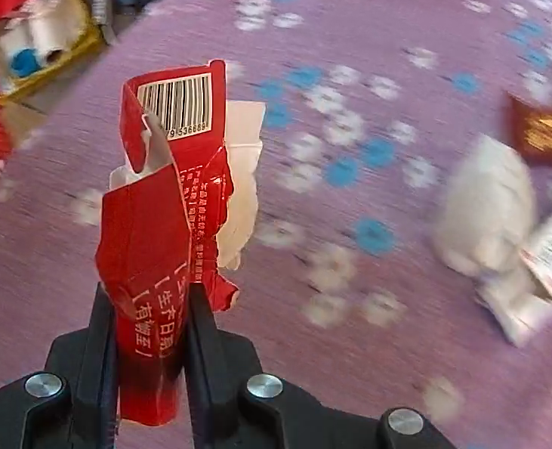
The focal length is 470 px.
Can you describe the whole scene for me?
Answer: A dark gripper is holding a crumpled, torn red package with a barcode over a purple surface patterned with white and blue flowers. A blurry white item and some other bits lie at the right edge, and part of something yellow shows in the top left corner.
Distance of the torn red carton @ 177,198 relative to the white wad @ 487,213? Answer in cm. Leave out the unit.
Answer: 17.0
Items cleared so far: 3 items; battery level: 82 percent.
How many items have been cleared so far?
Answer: So far, 3 items have been cleared.
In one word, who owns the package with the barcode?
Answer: Unknown
